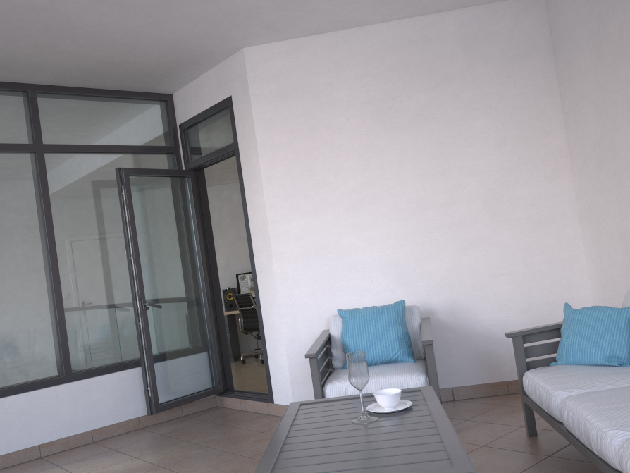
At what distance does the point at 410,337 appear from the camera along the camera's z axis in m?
4.37

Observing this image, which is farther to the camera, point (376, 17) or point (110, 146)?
point (110, 146)

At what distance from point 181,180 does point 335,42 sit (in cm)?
182

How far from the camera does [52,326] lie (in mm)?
4849

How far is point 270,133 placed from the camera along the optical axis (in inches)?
191

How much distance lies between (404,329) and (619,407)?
6.11ft

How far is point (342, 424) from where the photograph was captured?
259cm

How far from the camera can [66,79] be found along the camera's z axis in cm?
499

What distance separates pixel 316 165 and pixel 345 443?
2.81m

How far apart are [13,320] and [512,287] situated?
3755 millimetres

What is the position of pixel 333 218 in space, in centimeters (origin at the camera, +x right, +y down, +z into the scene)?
(14, -13, 479)

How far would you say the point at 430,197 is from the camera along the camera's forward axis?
186 inches

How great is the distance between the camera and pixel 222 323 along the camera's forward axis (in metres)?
5.71

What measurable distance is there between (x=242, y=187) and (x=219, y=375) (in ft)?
5.61

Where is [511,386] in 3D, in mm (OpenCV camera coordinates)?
(1450, 1106, 4631)

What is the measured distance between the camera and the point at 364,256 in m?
4.75

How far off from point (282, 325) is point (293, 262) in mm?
490

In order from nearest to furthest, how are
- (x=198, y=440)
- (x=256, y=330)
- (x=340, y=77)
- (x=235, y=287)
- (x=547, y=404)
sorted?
(x=547, y=404) → (x=198, y=440) → (x=340, y=77) → (x=256, y=330) → (x=235, y=287)

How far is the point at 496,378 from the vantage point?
464 centimetres

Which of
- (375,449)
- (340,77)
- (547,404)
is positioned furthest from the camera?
(340,77)

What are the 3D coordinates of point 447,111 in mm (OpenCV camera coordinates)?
(992, -942, 4740)

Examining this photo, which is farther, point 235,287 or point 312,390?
point 235,287

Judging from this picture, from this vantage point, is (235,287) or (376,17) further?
(235,287)
